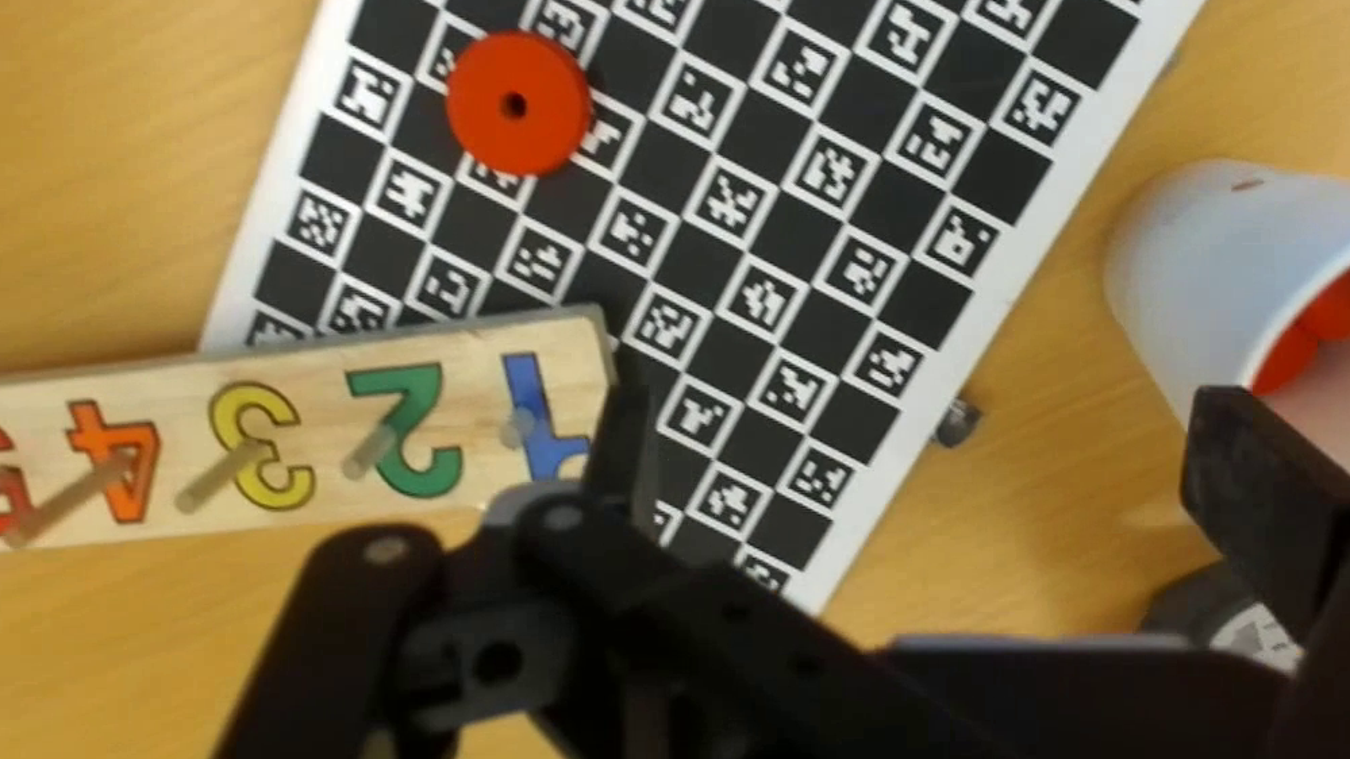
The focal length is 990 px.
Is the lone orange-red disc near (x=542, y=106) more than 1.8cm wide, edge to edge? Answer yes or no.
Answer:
Yes
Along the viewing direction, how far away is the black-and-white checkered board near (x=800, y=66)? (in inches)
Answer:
Roughly 10.1in
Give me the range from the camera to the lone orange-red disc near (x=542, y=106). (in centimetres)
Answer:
Roughly 25.4cm
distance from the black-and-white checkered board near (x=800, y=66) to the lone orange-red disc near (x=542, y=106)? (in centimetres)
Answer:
Roughly 6.7cm
